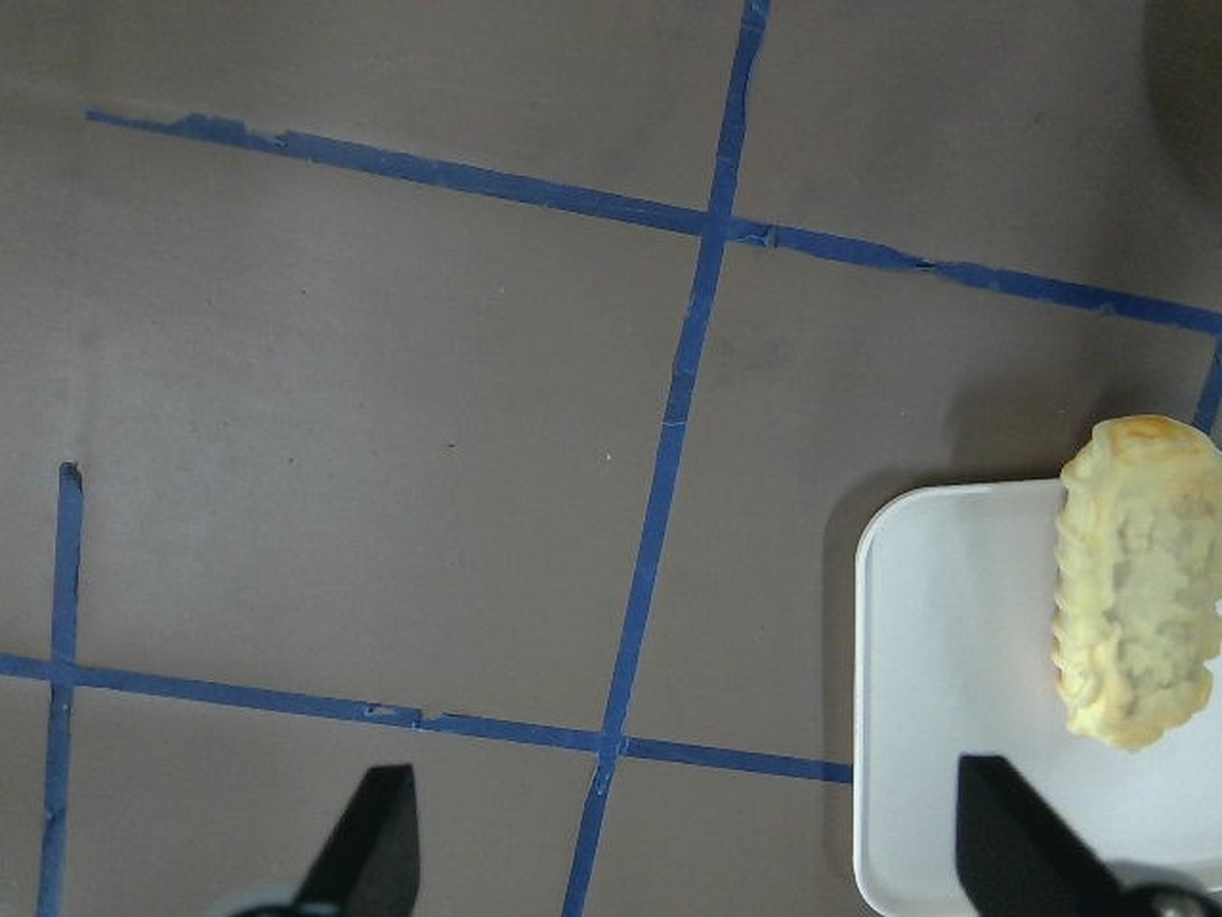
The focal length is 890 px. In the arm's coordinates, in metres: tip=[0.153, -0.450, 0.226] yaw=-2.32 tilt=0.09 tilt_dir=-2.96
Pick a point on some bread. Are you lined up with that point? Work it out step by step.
Bread: pixel (1138, 524)
Spot straight below the gripper: (605, 505)
Gap right in the image ≈ 0.210 m
Gap up in the image ≈ -0.005 m
Image right, in the arm's axes = (cos(yaw), sin(yaw)) = (cos(-2.32), sin(-2.32)) = (-0.681, -0.732)
Image up, in the arm's axes = (-sin(yaw), cos(yaw)) = (0.732, -0.681)
Move = gap right × image right + gap up × image up = 0.210 × (-0.681, -0.732) + (-0.005) × (0.732, -0.681) = (-0.147, -0.150) m
Target = tip + move = (0.153, -0.450) + (-0.147, -0.150) = (0.006, -0.600) m
Distance to move = √((-0.147)² + (-0.150)²) = 0.210 m
Lined up (within 0.02 m)? 0.210 ≥ 0.02, so no
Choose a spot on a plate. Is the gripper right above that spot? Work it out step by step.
Plate: pixel (957, 568)
Spot straight below the gripper: (605, 505)
Gap right in the image ≈ 0.158 m
Gap up in the image ≈ -0.035 m
Image right, in the arm's axes = (cos(yaw), sin(yaw)) = (cos(-2.32), sin(-2.32)) = (-0.681, -0.732)
Image up, in the arm's axes = (-sin(yaw), cos(yaw)) = (0.732, -0.681)
Move = gap right × image right + gap up × image up = 0.158 × (-0.681, -0.732) + (-0.035) × (0.732, -0.681) = (-0.133, -0.092) m
Target = tip + move = (0.153, -0.450) + (-0.133, -0.092) = (0.020, -0.542) m
Distance to move = √((-0.133)² + (-0.092)²) = 0.162 m
Lined up (within 0.02 m)? 0.162 ≥ 0.02, so no
